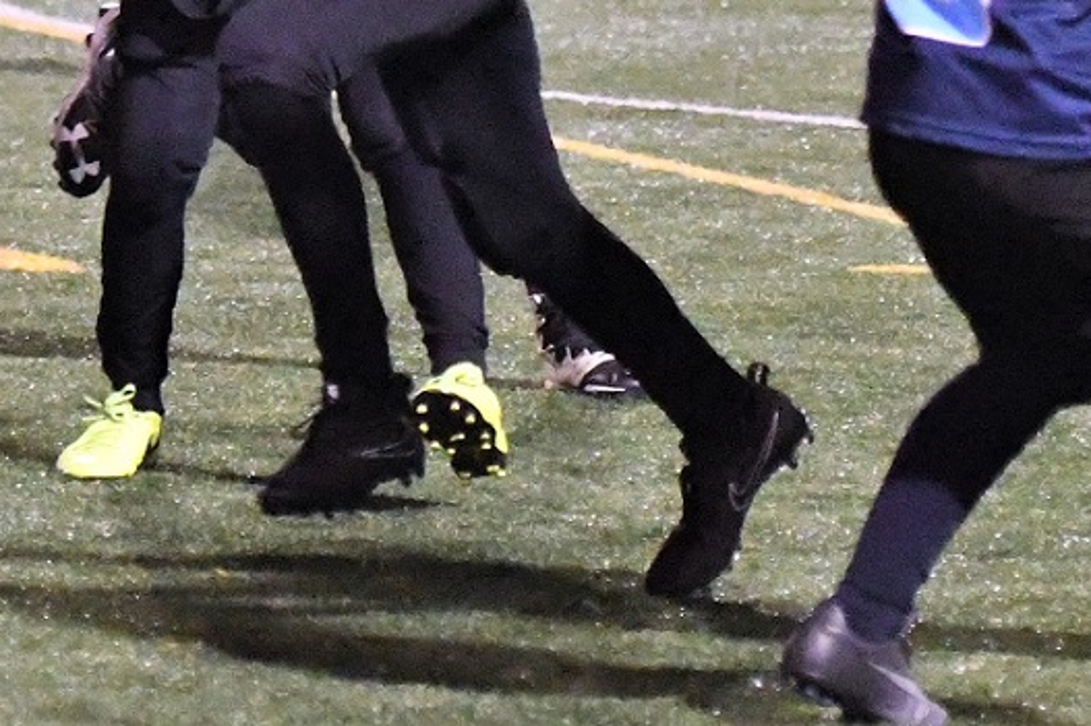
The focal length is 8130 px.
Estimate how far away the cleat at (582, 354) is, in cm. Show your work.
Edge pixels: (530, 293), (640, 393)
Physical span ≈ 20.9 cm
Span in pixels = √((640 − 530)² + (393 − 293)²) = 149 px
Distance from the camera = focal length × physical span ÷ span in pixels = 8130 × 20.9 ÷ 149 = 1140.4 cm
